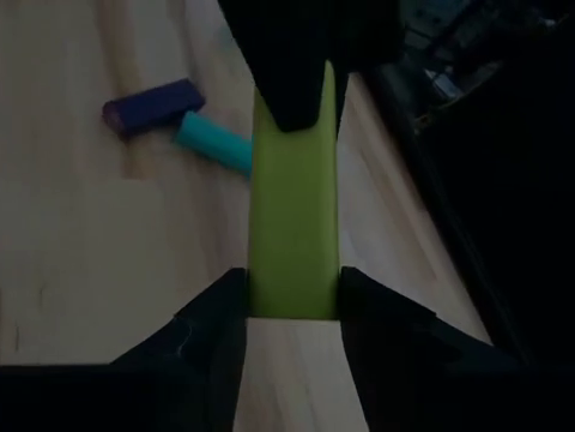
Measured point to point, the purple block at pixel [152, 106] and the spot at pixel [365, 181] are 21.6 centimeters apart.
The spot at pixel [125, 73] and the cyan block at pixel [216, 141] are 8.6 centimeters apart.
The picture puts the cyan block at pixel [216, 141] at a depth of 27.7 centimeters.
